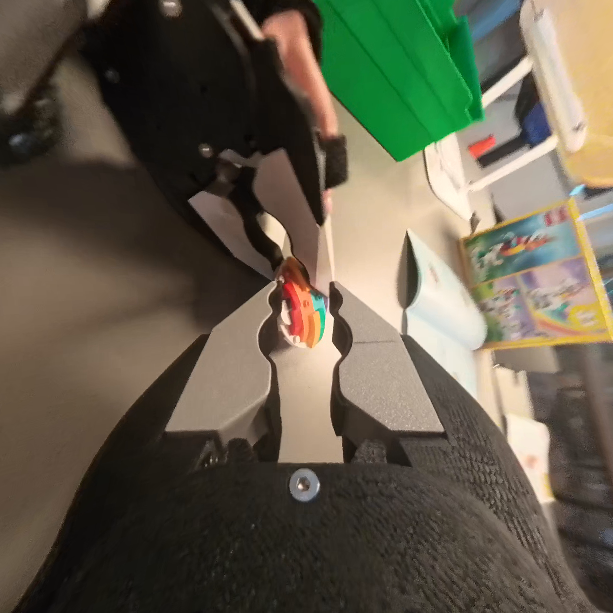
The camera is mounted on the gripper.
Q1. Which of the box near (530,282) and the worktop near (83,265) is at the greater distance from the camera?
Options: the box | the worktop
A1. the box

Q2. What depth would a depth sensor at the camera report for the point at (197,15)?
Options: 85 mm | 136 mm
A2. 85 mm

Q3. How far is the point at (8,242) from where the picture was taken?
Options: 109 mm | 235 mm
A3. 109 mm

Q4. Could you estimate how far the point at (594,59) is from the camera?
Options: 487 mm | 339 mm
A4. 339 mm

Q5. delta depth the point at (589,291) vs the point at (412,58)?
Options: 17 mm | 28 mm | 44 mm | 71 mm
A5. 71 mm

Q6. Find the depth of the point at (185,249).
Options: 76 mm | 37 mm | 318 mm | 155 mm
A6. 155 mm

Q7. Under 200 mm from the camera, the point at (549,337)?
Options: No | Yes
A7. No

